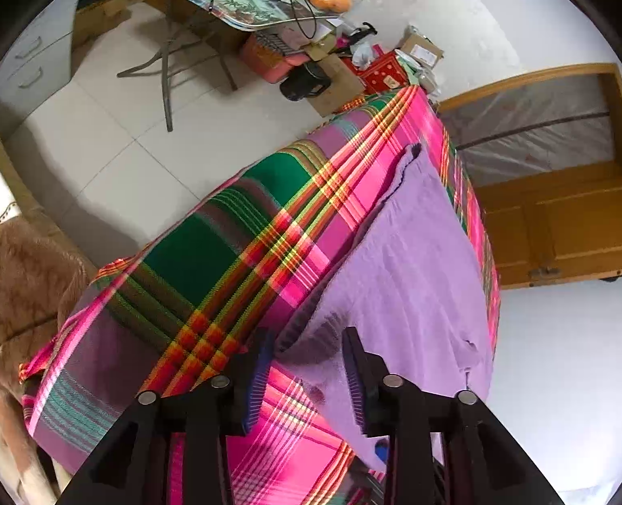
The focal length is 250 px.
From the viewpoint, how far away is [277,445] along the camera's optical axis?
0.115 meters

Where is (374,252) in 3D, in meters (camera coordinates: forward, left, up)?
(0.176, -0.046, 0.000)

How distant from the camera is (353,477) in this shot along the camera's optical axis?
147 millimetres

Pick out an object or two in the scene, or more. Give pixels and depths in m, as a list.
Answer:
- soft purple fleece garment (413, 267): 0.216 m

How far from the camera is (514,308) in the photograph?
106.5 centimetres

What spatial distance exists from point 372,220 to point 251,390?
151 mm

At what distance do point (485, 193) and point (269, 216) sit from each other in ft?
6.750

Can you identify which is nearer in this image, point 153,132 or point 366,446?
point 366,446

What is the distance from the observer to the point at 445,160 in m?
0.408

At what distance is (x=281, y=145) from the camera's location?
1076 mm

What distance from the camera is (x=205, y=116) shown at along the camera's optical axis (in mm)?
835

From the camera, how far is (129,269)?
0.091 m

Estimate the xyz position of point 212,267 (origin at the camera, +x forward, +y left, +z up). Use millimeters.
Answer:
(115, 48, -7)

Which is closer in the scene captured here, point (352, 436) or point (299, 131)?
point (352, 436)

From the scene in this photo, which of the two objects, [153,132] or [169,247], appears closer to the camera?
[169,247]

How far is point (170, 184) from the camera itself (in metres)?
0.721

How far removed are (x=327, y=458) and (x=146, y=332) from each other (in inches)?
5.93

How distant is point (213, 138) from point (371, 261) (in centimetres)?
92.0
